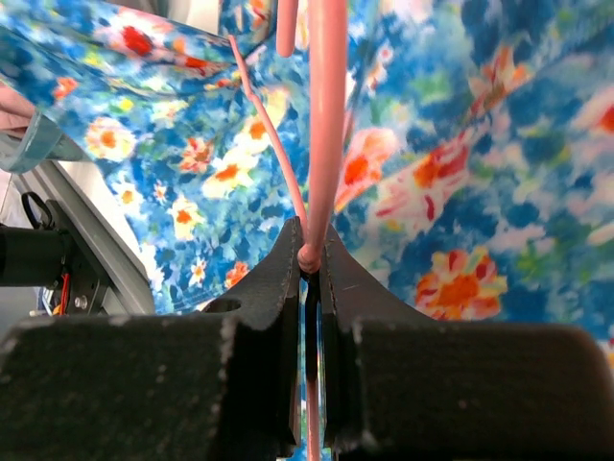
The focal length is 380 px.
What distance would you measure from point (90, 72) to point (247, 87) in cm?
11.4

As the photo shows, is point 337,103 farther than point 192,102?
No

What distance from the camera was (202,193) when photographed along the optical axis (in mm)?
262

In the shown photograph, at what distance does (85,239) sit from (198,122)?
229 millimetres

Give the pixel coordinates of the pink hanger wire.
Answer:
(326, 116)

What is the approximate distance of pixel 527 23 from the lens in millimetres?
167

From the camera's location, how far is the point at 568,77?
158 mm

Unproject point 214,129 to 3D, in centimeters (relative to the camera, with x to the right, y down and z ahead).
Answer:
(-7.0, -7.5, 27.1)

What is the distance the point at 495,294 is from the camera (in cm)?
16.5

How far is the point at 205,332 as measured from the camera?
0.034m

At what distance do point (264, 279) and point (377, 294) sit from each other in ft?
0.085

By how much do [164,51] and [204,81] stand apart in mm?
33

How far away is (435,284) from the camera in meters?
0.178

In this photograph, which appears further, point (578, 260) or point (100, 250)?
point (100, 250)

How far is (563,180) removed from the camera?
15.5 centimetres

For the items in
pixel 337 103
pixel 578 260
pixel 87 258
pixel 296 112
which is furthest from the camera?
pixel 87 258

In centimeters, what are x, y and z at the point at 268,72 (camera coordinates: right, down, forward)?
(-3.0, -11.0, 25.7)

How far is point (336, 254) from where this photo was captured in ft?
0.339
